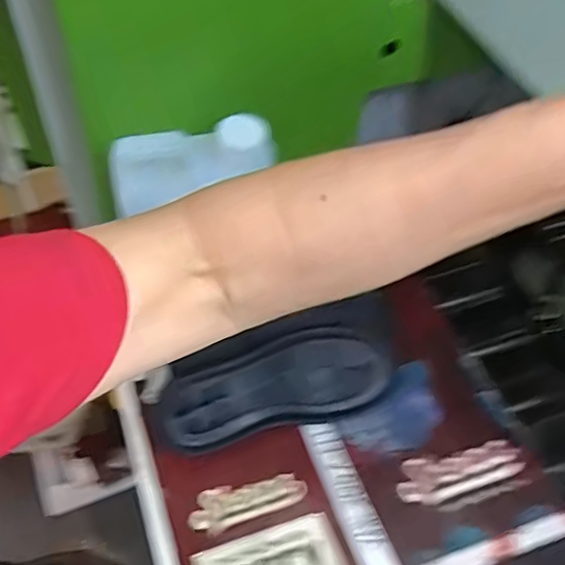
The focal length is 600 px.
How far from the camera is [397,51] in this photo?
53.6cm

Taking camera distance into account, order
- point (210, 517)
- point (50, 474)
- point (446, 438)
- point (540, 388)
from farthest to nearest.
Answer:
point (50, 474)
point (540, 388)
point (446, 438)
point (210, 517)

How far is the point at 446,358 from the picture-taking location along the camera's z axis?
599mm

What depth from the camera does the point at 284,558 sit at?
1.551 ft

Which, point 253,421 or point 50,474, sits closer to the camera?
point 253,421

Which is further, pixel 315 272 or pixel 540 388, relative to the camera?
pixel 540 388

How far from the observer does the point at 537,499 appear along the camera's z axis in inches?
20.30

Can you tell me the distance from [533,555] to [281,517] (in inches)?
7.73

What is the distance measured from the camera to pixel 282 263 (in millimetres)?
274

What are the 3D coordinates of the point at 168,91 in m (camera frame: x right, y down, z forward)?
(-0.144, -0.241, 0.740)

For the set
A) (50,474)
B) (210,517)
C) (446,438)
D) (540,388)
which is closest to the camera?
(210,517)

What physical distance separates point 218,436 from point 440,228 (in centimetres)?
31.2

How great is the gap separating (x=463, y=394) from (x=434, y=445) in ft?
0.218

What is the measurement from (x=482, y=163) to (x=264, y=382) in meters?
0.319

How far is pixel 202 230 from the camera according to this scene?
10.74 inches

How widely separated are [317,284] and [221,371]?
0.241 meters

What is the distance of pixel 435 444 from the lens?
0.545 metres

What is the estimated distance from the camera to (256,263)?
0.891 ft

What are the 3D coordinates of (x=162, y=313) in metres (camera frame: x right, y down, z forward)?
(-0.054, 0.014, 0.267)

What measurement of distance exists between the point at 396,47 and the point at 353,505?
39.4cm

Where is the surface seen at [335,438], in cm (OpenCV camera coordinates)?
(4.6, 13.7, 53.3)

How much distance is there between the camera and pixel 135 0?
557 millimetres
